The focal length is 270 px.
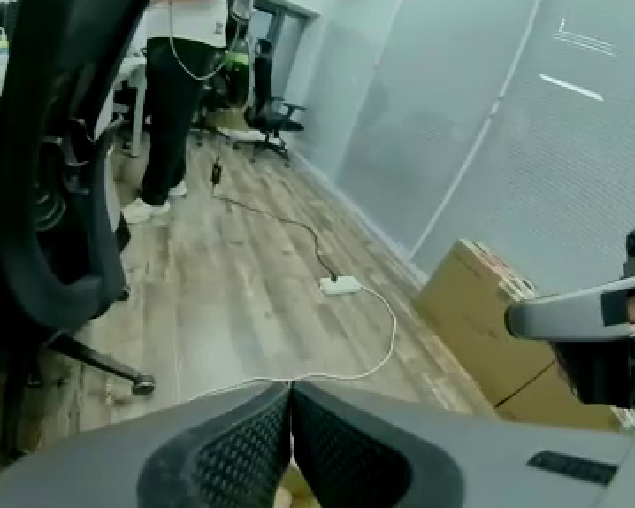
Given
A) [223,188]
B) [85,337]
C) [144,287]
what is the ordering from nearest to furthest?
[85,337] < [144,287] < [223,188]

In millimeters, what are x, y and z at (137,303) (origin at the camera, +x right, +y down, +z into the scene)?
(-672, 187, 856)

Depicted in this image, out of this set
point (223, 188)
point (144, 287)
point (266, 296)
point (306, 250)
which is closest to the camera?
point (144, 287)

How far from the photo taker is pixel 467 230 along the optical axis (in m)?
1.541

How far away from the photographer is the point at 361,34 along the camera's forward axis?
2202mm

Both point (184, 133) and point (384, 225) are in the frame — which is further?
point (384, 225)

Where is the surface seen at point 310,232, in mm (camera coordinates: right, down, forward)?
(-46, -142, 1779)

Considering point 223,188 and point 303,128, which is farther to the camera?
point 303,128

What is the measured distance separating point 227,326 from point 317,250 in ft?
2.677

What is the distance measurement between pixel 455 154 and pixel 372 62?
4.171 ft

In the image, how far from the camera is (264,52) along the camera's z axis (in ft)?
7.251

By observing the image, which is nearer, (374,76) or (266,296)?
(266,296)

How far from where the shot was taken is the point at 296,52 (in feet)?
10.539

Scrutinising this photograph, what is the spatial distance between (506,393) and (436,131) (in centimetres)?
158.7

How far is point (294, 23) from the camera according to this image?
296.9cm

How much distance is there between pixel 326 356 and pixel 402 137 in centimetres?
169.1

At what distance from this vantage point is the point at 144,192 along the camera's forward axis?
49.19 inches

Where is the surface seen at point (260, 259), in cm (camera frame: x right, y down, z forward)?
(-29.1, 2.7, 135.1)

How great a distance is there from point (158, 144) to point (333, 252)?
3.834 feet

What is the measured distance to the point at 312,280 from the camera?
136.0 cm

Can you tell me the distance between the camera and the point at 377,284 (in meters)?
1.557

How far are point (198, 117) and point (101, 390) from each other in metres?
3.068

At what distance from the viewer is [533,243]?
4.015 ft
